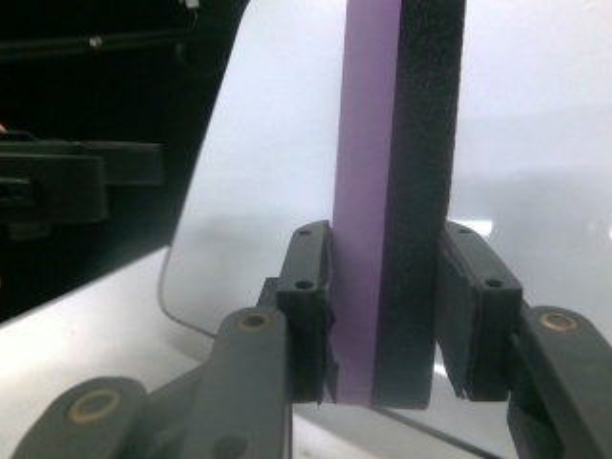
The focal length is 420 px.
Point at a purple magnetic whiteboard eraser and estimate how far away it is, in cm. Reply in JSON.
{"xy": [398, 192], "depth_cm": 8.5}
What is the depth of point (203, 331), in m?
0.283
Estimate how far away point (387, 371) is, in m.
0.093
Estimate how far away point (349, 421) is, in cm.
22.1
